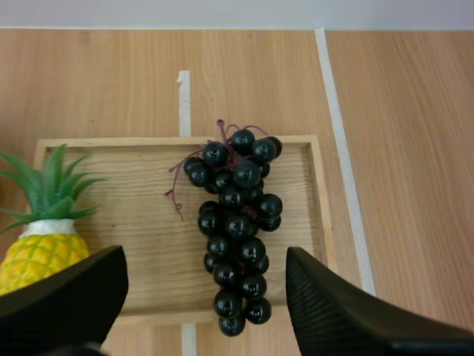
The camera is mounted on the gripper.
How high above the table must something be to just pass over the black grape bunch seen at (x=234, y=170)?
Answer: approximately 7.0 centimetres
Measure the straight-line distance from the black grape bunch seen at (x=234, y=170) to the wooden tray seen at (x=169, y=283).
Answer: approximately 11.4 centimetres
